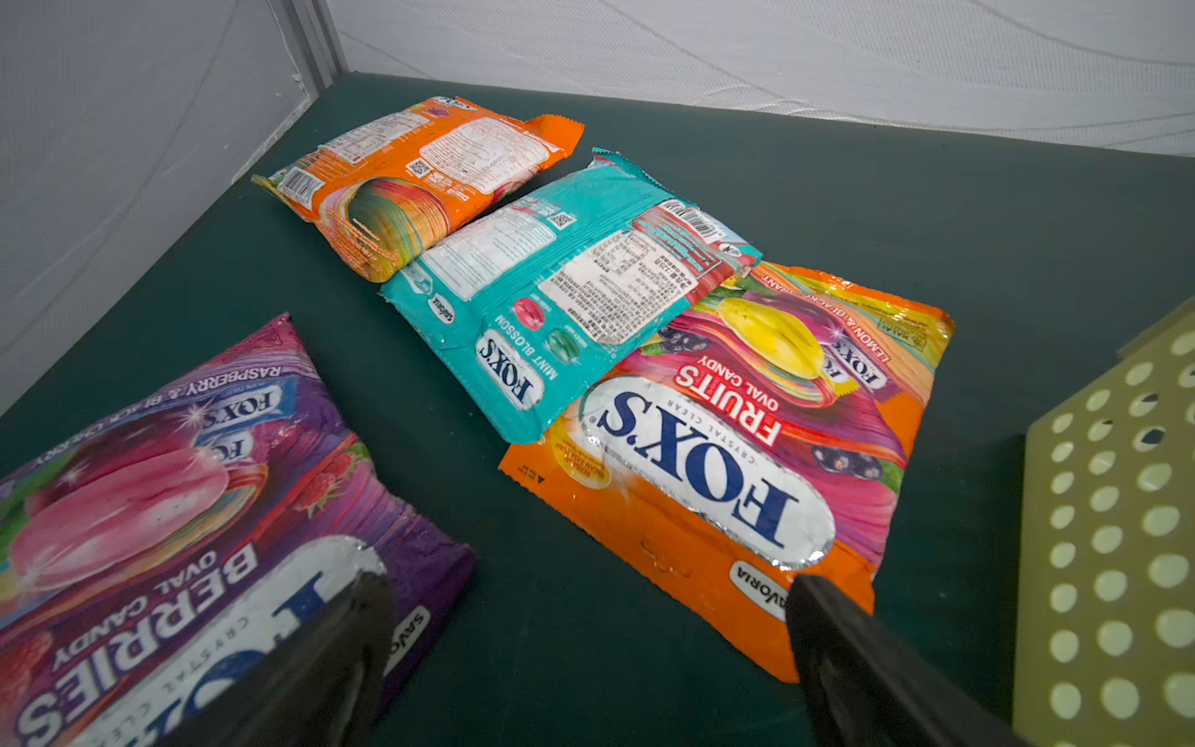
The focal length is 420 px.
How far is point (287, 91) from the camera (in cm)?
34.9
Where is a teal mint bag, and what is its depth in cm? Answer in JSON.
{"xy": [533, 299], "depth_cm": 18.8}
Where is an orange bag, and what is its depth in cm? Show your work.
Position in the image: (392, 185)
Edge pixels: (319, 228), (558, 116)
Span in pixels = sqrt((558 - 319)^2 + (228 - 116)^2) = 264 px
Real span ≈ 16.3 cm
Depth = focal length * real span / span in pixels = 420 * 16.3 / 264 = 25.9 cm
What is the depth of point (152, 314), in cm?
21.0
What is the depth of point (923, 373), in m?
0.186
